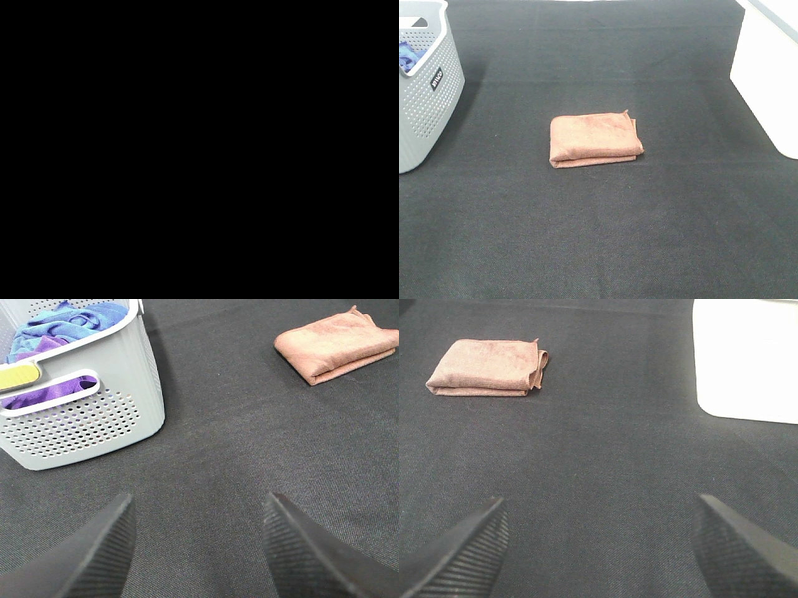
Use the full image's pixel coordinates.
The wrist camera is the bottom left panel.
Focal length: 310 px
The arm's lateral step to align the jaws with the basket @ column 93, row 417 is 132 mm left.
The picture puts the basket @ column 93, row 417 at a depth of 401 mm.
